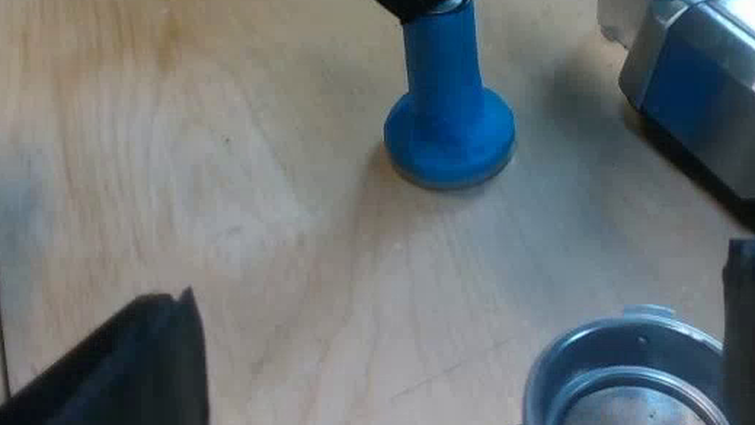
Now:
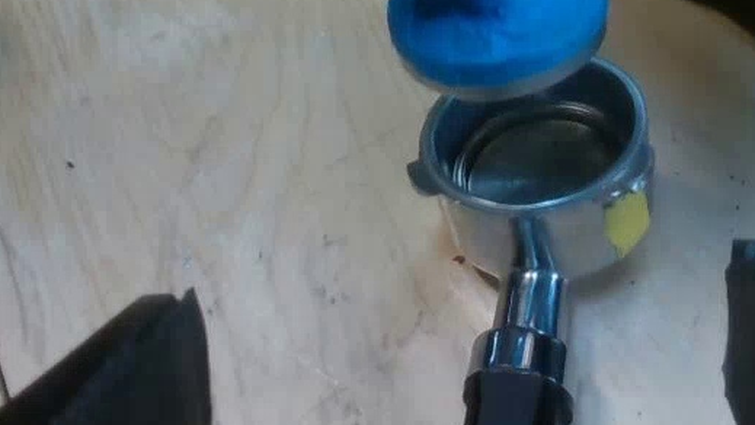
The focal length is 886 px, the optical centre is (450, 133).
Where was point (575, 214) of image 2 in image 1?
out of view
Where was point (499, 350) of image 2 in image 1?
out of view
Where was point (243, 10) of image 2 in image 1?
[321, 211]
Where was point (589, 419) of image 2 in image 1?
out of view
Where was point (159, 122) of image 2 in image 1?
[225, 327]
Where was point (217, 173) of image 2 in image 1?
[278, 393]
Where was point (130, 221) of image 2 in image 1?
out of view
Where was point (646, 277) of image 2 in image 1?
out of view
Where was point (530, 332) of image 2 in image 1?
out of view
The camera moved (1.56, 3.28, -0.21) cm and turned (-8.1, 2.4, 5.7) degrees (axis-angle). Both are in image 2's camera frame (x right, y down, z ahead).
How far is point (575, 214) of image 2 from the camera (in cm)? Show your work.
Same point in image 1: out of view, so can't triangulate
Depth ≈ 20.9 cm
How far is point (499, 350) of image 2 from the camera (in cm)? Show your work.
Same point in image 1: out of view, so can't triangulate
Depth ≈ 20.7 cm
